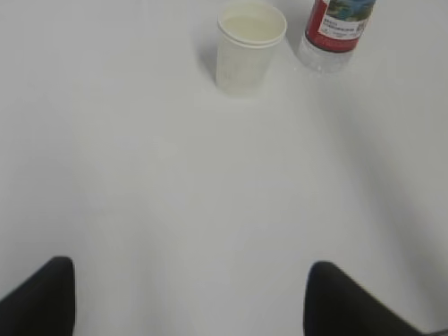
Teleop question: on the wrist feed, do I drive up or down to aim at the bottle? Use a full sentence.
Seen from the hand camera, aiming at the bottle calls for a shift up.
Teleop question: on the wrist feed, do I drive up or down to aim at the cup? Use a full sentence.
Seen from the hand camera, aiming at the cup calls for a shift up.
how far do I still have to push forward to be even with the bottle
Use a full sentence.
Counting only the direction the gripper points, the bottle is ahead of the jaw tips by 39.3 centimeters.
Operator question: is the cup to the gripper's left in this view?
no
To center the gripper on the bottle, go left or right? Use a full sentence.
With respect to the fingers, the bottle is located on the right.
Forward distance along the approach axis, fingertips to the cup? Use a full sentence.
The gripper's remaining advance to be level with the cup is 34.4 centimeters.
